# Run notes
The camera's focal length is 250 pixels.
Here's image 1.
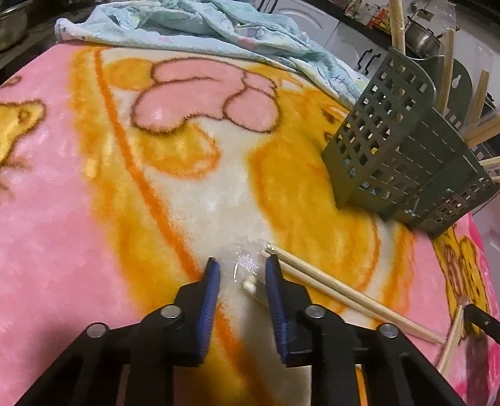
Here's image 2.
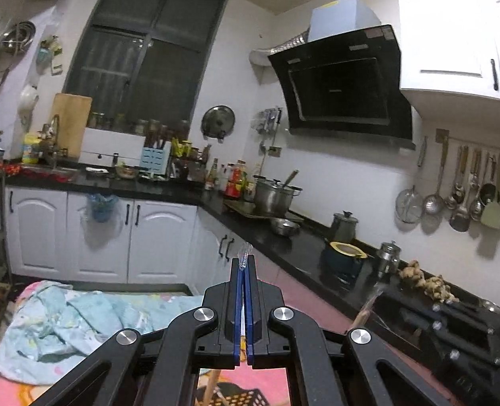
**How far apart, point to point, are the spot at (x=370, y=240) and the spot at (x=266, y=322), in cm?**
~123.6 centimeters

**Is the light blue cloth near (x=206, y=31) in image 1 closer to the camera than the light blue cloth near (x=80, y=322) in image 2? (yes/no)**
Yes

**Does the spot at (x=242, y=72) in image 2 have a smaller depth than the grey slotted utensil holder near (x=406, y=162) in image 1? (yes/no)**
No

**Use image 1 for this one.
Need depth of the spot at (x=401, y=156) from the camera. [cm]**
~14.5 centimeters

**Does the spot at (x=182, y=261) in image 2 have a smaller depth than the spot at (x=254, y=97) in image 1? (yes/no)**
No

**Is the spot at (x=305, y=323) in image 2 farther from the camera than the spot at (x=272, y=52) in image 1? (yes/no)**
No

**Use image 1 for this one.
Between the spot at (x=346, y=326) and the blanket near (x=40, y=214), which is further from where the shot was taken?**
The blanket near (x=40, y=214)

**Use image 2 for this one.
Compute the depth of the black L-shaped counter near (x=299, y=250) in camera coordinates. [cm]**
~95.9 centimeters

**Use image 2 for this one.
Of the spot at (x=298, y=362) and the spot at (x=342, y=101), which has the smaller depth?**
The spot at (x=298, y=362)

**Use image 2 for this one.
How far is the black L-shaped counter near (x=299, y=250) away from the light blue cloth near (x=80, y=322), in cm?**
~80.5 centimeters

